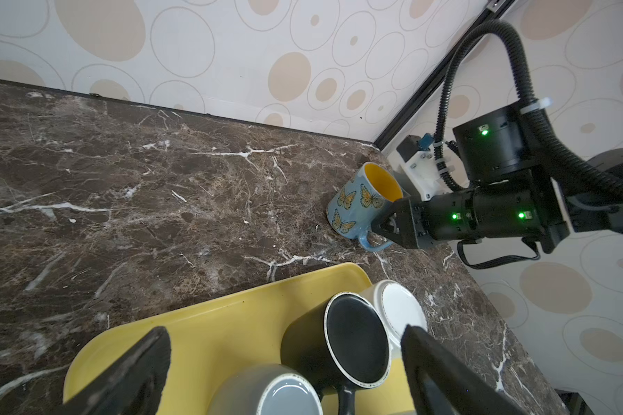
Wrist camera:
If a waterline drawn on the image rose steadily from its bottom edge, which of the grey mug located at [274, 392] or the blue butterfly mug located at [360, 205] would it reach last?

the blue butterfly mug

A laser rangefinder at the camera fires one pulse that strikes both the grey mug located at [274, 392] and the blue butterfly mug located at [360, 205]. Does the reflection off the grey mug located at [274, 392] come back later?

no

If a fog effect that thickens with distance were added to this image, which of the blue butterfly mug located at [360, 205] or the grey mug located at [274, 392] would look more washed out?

the blue butterfly mug

